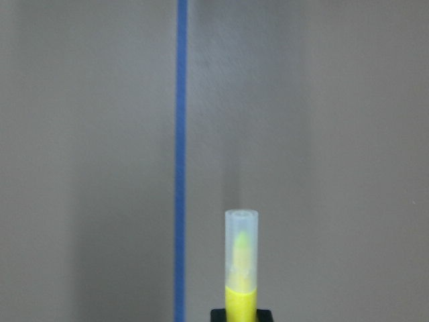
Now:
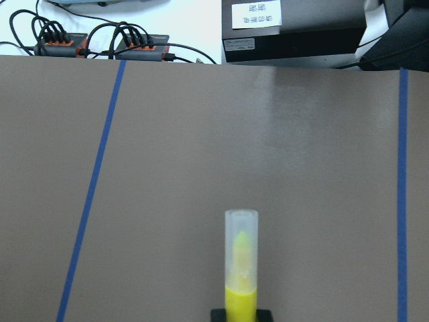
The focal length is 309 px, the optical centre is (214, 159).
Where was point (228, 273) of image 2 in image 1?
moved
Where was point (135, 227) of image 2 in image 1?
out of view
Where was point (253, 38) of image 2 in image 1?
out of view
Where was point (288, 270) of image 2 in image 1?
[39, 187]
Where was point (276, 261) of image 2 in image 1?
[23, 178]
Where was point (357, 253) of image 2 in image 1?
[123, 155]
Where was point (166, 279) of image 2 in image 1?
out of view
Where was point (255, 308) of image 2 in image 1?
moved
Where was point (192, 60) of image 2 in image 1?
out of view
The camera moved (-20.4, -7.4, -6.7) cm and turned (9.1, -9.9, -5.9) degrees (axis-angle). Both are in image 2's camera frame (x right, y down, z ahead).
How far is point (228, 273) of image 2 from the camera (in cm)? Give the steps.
Same point in image 1: it moved, so can't triangulate
Depth ~ 15.0 cm
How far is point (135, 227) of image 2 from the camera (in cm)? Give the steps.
Same point in image 1: out of view, so can't triangulate
Depth ~ 41.1 cm
